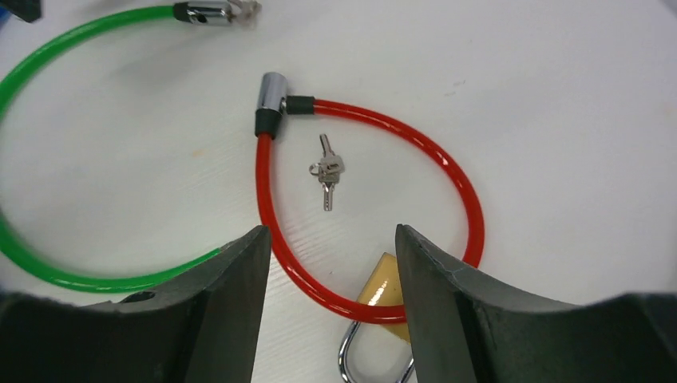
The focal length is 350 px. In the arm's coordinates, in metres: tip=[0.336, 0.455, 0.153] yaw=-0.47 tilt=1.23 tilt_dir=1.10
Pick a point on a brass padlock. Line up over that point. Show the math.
Brass padlock: pixel (382, 291)
Where the gripper would land: (336, 271)
Gap right in the image: about 0.035 m
Gap up in the image: about -0.017 m
Image right, in the arm's axes = (cos(yaw), sin(yaw)) = (cos(-0.47), sin(-0.47)) = (0.892, -0.453)
Image up, in the arm's axes = (-sin(yaw), cos(yaw)) = (0.453, 0.892)
Move = gap right * image right + gap up * image up = 0.035 * (0.892, -0.453) + (-0.017) * (0.453, 0.892) = (0.024, -0.031) m
New position = tip + move = (0.336, 0.455) + (0.024, -0.031) = (0.360, 0.424) m
Distance to move = sqrt(0.024^2 + (-0.031)^2) = 0.039 m
Lined up before moving (within 0.02 m)? 0.039 >= 0.02, so no
